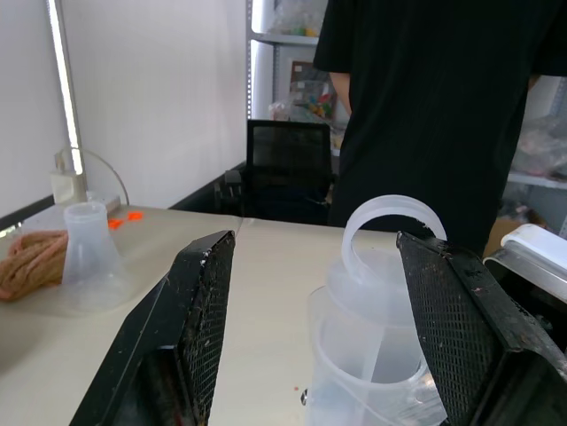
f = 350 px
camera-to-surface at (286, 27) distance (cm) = 144
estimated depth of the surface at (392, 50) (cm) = 68
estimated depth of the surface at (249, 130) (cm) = 148
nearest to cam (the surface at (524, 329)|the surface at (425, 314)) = surface at (524, 329)
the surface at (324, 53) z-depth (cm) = 76
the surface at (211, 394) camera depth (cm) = 8
